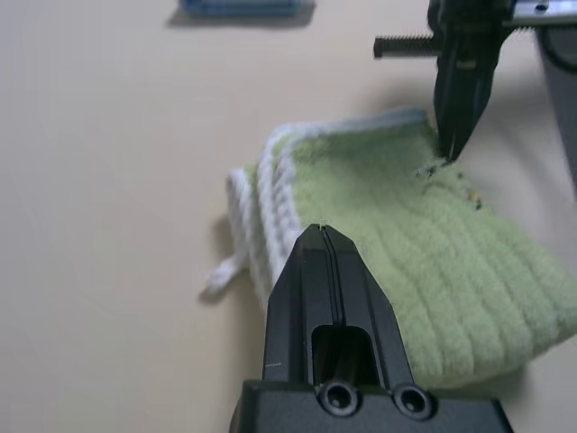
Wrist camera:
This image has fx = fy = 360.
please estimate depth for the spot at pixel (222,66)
324 millimetres.
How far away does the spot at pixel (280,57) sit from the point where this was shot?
330 millimetres.
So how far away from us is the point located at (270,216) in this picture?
192 millimetres.
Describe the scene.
A folded pale green cloth with white trim lies on a light, plain surface. A black gripper reaches in from the bottom, and another dark mechanical part touches the cloth at the upper right. Part of a blue object shows at the top edge.
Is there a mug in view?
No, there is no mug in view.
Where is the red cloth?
The cloth is light green, not red.
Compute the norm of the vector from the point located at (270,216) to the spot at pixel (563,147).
216 millimetres.
